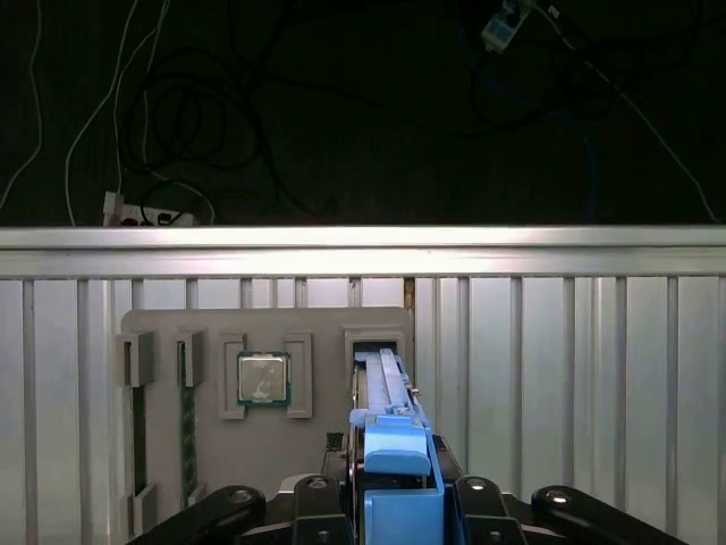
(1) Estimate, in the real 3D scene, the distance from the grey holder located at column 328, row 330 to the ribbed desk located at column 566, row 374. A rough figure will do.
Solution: 18 centimetres
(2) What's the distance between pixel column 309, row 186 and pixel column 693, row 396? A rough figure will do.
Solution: 96 centimetres
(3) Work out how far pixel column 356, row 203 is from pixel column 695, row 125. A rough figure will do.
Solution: 92 centimetres
